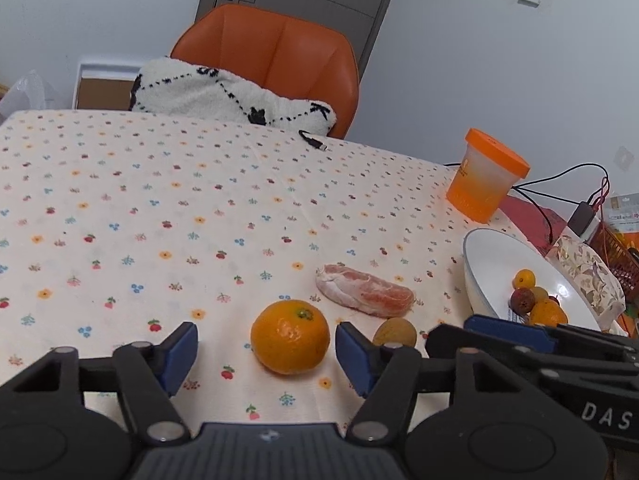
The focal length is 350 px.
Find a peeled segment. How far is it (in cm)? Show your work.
Position in the image: (348, 287)
Opposite edges: (358, 310), (369, 274)
Size in pixels = √((369 - 358)² + (310 - 274)²) = 38 px
Physical size ≈ 2.4 cm
Distance = focal length · physical size / size in pixels = 350 · 2.4 / 38 = 22.1 cm
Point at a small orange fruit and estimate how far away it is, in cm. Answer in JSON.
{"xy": [525, 279], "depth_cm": 28.3}
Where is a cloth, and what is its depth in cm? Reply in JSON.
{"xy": [168, 86], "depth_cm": 69.1}
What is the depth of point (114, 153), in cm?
29.7
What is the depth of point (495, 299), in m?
0.272
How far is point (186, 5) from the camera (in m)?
1.231
